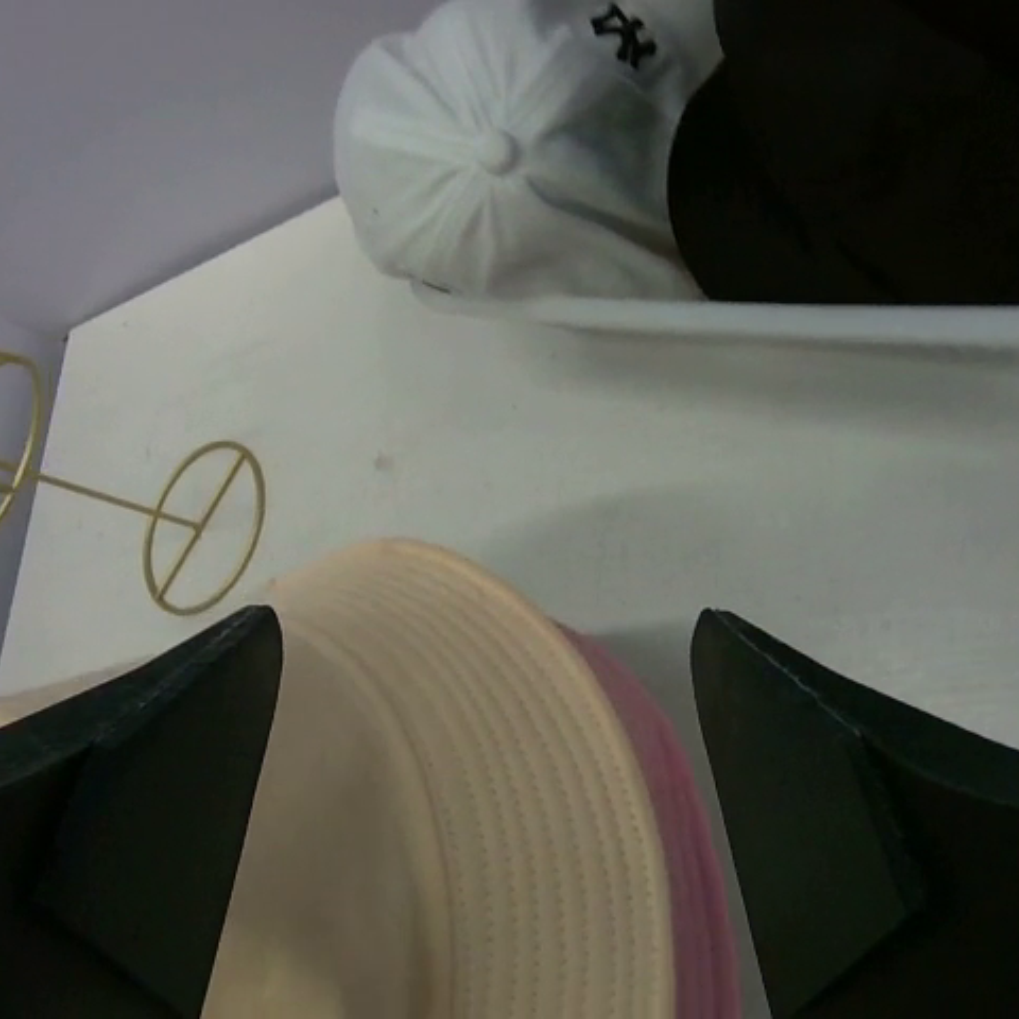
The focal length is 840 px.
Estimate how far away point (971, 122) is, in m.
0.266
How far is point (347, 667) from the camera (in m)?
0.261
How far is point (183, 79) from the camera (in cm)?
60.1
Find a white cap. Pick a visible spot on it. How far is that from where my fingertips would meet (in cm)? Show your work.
Where the fingertips would meet: at (469, 612), depth ≈ 14.9 cm
White cap: at (506, 128), depth ≈ 34.1 cm
Ahead = object depth - fingertip depth = 34.1 - 14.9 = 19.2 cm
Right of the fingertips ≈ 1.1 cm
Down from the fingertips ≈ -17.4 cm
Straight-line distance = sqrt(ahead^2 + right^2 + down^2) = sqrt(19.2^2 + 1.1^2 + (-17.4)^2) = 25.9 cm
